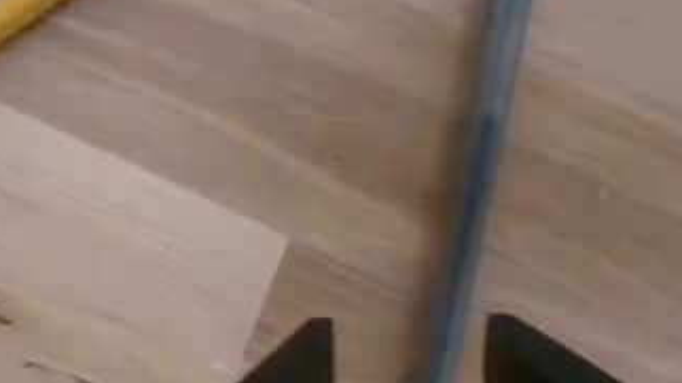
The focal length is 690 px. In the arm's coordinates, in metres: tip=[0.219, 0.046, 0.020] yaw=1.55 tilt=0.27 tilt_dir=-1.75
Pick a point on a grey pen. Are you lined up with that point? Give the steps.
Grey pen: pixel (458, 214)
Going straight down, the gripper lands at: (436, 274)
Error right in the picture ≈ 0.004 m
Error up in the picture ≈ 0.013 m
Picture right, in the arm's axes = (cos(yaw), sin(yaw)) = (cos(1.55), sin(1.55)) = (0.021, 1.000)
Picture up, in the arm's axes = (-sin(yaw), cos(yaw)) = (-1.000, 0.021)
Move = error right · picture right + error up · picture up = 0.004 · (0.021, 1.000) + 0.013 · (-1.000, 0.021) = (-0.013, 0.004) m
Goal = tip + move = (0.219, 0.046) + (-0.013, 0.004) = (0.206, 0.050) m
Distance to move = √((-0.013)² + 0.004²) = 0.014 m
Lined up (within 0.02 m)? 0.014 < 0.02, so yes
